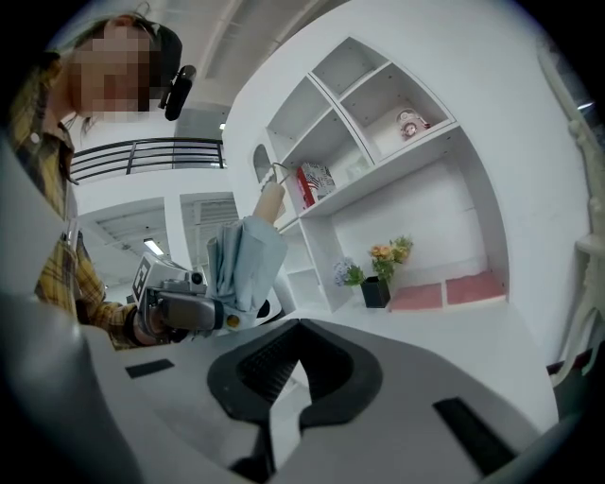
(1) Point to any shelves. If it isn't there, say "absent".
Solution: (378, 143)
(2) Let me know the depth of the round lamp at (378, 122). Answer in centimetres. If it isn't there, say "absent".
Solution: absent
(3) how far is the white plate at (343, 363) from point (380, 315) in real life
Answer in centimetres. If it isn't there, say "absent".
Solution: absent
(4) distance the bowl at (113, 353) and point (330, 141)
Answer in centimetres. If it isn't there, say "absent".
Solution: absent
